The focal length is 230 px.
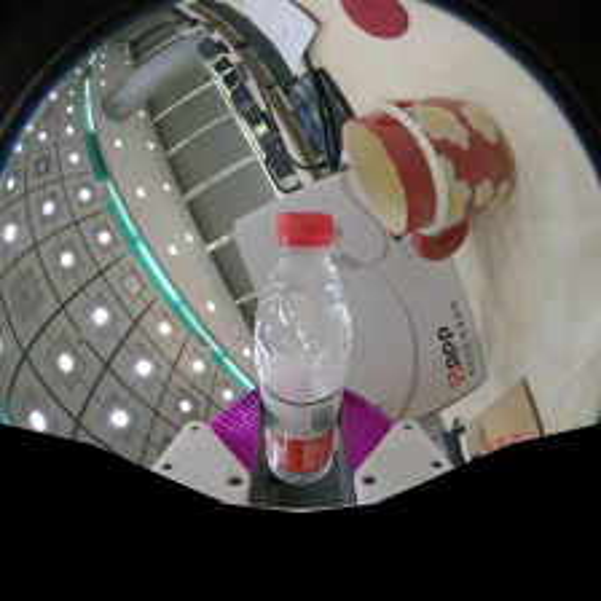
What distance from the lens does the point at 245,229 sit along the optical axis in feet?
0.819

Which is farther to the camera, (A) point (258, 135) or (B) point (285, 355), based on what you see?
(A) point (258, 135)

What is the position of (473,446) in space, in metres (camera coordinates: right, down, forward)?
(0.267, 0.229, 0.225)

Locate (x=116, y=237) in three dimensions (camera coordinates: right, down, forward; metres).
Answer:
(-2.377, -0.793, 2.205)

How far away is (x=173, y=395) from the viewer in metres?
2.248

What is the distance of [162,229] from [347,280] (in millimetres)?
4109

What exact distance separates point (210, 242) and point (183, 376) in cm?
321.7

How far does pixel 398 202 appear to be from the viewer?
10.9cm

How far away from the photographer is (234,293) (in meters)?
5.203

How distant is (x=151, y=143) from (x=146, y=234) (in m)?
2.755

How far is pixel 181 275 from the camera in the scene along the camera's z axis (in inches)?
137.91

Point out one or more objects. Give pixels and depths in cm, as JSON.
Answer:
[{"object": "bottle", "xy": [307, 350], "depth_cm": 10.2}, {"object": "mug", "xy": [417, 162], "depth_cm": 8.3}, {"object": "red cap", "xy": [307, 234], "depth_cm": 9.7}]

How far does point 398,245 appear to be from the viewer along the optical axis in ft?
0.752

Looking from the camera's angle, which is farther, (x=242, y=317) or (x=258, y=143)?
(x=242, y=317)

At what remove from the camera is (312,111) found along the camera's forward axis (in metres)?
0.294

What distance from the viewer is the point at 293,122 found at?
111.4 cm

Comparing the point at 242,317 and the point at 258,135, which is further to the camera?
the point at 242,317

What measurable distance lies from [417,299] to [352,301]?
70mm
